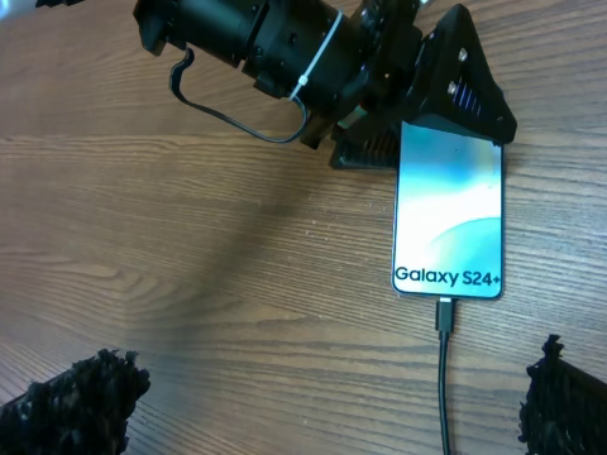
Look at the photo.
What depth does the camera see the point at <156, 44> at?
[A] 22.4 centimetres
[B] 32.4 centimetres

A

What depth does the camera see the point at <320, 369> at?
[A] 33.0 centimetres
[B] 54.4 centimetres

A

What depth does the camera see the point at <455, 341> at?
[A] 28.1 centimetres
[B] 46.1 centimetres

A

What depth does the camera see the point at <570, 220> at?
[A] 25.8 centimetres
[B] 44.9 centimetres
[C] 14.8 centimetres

A

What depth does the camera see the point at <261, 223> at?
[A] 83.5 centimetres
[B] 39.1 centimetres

B

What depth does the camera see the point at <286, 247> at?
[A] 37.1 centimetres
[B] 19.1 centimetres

A

